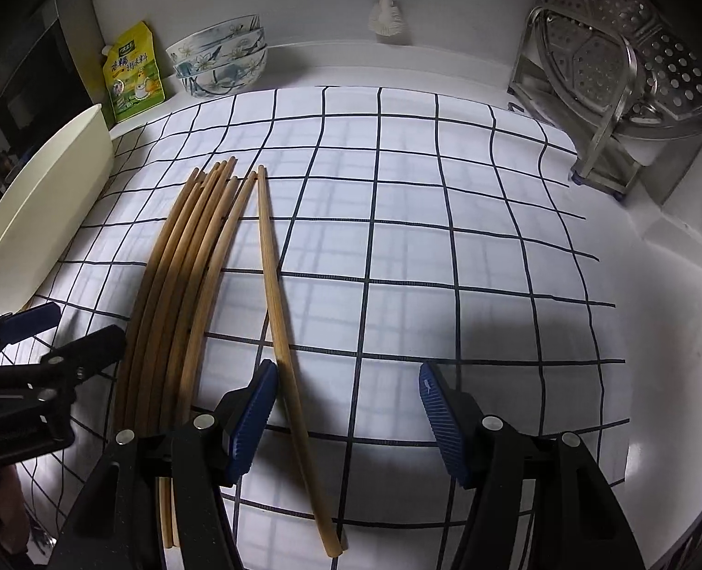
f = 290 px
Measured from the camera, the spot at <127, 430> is 59 mm away.
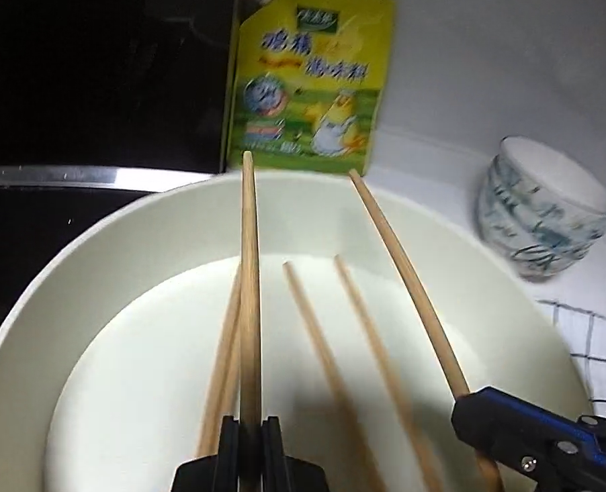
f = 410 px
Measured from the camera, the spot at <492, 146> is 388 mm away.
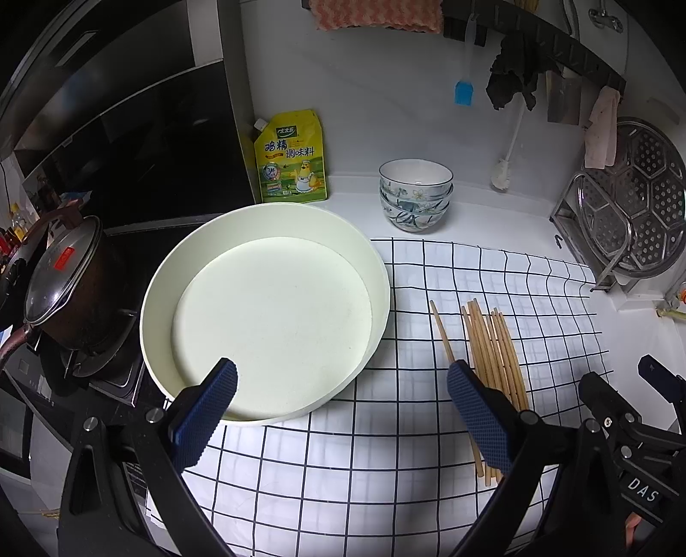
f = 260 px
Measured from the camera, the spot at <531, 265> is 348 mm away.
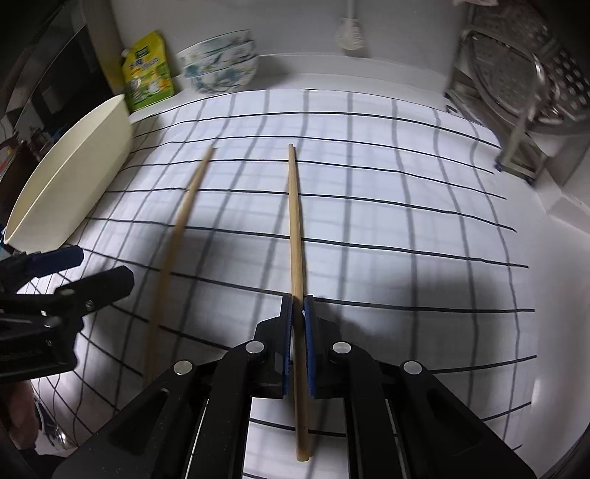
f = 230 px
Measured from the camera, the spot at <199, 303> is 132 mm away.
